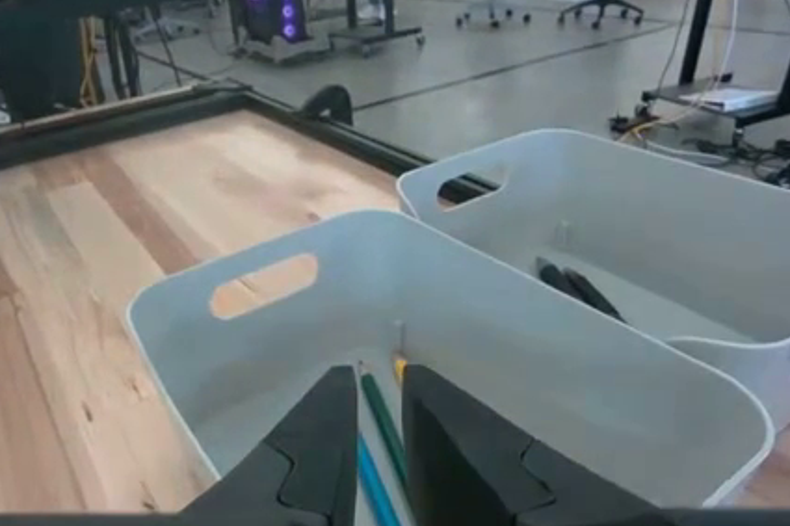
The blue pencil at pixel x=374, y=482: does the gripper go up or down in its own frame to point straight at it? It's down.
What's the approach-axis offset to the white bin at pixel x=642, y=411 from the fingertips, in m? About 0.090m.
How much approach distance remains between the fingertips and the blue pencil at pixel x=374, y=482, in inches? Approximately 4.5in.
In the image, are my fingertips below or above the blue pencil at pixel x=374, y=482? In the image, the fingertips are above the blue pencil at pixel x=374, y=482.
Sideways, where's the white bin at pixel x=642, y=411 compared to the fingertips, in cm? Roughly 10.5cm right.
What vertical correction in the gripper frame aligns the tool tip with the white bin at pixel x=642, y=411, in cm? Move the gripper 6.4cm down.
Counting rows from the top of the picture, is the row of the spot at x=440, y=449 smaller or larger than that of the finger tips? The row number is larger for the spot at x=440, y=449.
